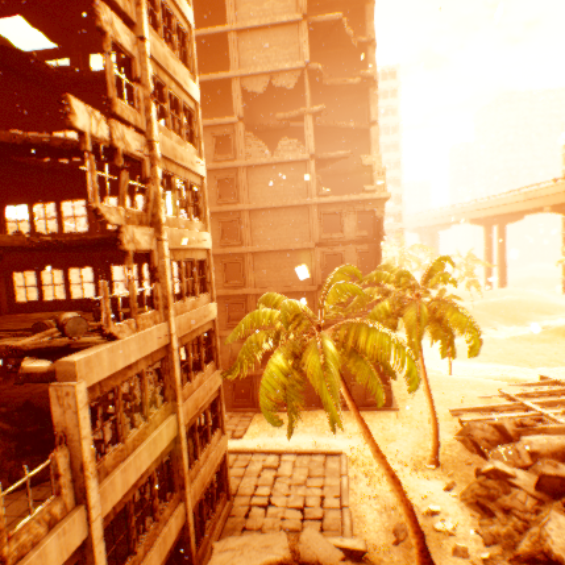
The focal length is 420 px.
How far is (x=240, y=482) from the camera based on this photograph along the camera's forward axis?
21.0 metres

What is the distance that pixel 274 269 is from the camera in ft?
103

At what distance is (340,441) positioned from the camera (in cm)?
2568

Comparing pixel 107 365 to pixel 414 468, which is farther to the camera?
pixel 414 468

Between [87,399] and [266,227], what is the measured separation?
2364 cm

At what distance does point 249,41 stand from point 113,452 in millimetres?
29479

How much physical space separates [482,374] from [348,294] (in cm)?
3653

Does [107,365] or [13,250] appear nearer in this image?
[107,365]

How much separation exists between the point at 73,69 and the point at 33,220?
7.30 metres

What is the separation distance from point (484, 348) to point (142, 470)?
55.6 meters

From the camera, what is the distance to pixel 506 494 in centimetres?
1775

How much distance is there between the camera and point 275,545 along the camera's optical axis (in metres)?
12.8

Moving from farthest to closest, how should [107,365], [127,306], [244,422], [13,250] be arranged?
1. [244,422]
2. [127,306]
3. [13,250]
4. [107,365]

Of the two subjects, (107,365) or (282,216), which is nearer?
(107,365)

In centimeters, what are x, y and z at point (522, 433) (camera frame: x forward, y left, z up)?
(2400, -1364, -867)

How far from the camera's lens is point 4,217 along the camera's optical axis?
1932 centimetres

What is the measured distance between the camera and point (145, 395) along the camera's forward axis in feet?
38.6

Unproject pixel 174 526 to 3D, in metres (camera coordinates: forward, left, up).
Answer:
(12.76, 3.36, -7.57)

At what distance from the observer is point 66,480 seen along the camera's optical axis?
8212mm

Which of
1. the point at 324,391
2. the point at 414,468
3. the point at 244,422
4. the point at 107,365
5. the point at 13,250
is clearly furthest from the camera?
the point at 244,422

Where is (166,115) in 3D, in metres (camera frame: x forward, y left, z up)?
(14.71, 4.03, 5.76)

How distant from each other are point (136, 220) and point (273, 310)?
679 centimetres

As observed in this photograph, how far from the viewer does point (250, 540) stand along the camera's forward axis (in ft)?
44.5
